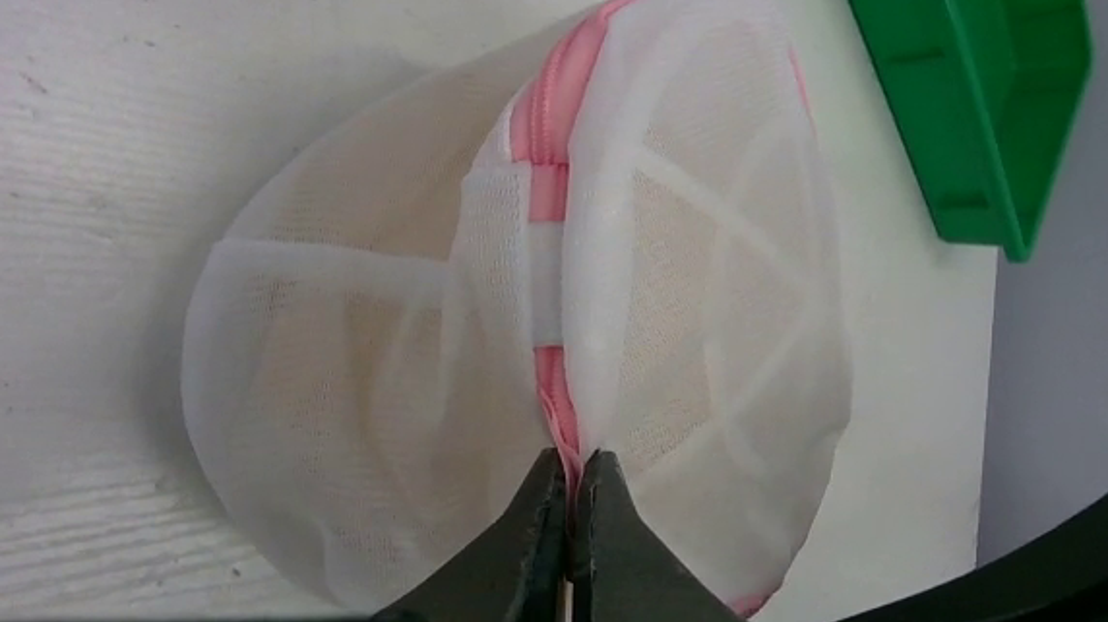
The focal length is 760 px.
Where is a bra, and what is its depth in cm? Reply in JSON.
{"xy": [369, 380], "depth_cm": 17.4}
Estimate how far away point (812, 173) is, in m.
0.213
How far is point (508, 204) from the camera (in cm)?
14.4
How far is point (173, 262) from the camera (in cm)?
20.4
